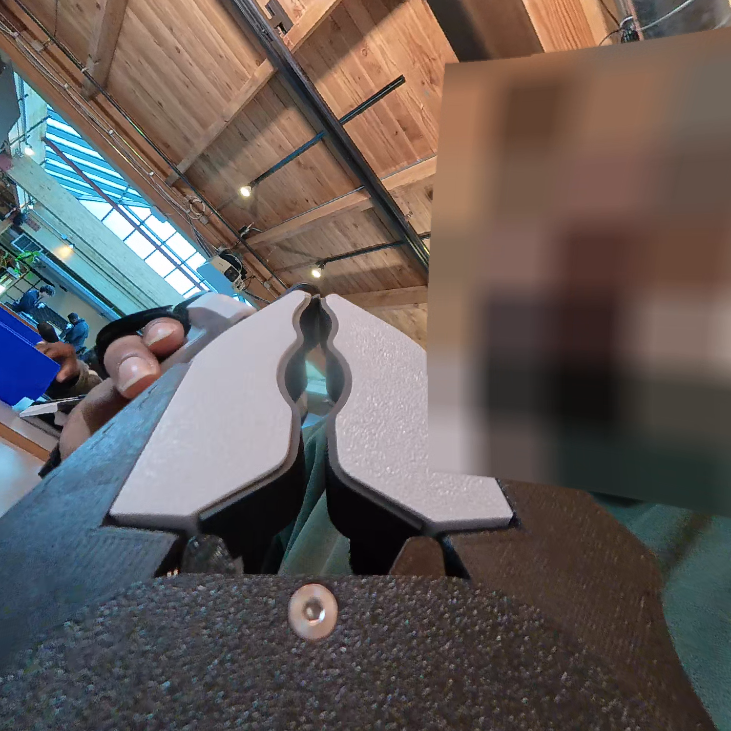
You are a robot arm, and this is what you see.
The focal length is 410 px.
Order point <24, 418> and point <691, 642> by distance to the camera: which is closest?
Point <691, 642>.

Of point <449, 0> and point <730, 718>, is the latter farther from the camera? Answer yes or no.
No.

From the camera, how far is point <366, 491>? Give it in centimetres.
7.0 cm.

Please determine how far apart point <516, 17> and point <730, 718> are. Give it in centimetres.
216.3 cm.

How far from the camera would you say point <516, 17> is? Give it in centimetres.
162.9 cm.

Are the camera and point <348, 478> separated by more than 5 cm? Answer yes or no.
Yes.

